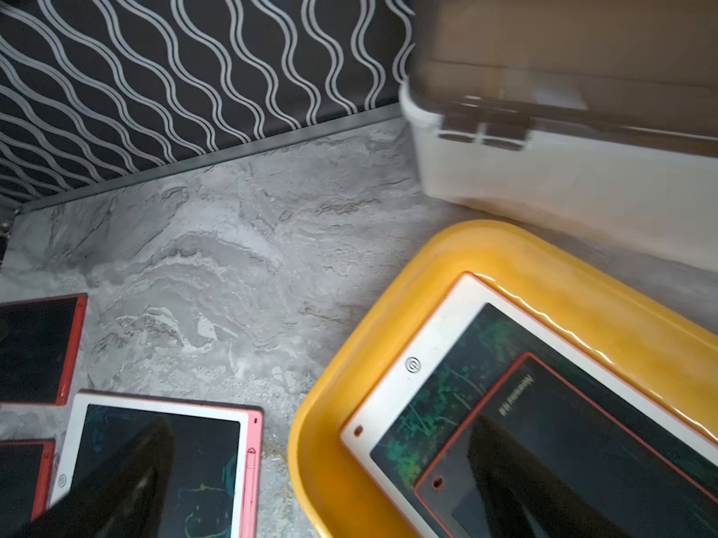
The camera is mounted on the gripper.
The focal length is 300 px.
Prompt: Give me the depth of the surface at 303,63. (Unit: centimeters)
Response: 34.1 centimeters

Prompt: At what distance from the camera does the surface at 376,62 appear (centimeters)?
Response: 34.4 centimeters

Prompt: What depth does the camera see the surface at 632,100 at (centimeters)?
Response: 16.4 centimeters

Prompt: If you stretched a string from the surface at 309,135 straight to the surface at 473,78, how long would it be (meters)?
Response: 0.264 meters

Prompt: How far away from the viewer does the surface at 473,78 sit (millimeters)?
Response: 183 millimeters

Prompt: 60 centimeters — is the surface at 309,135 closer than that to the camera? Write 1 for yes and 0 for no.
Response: 1

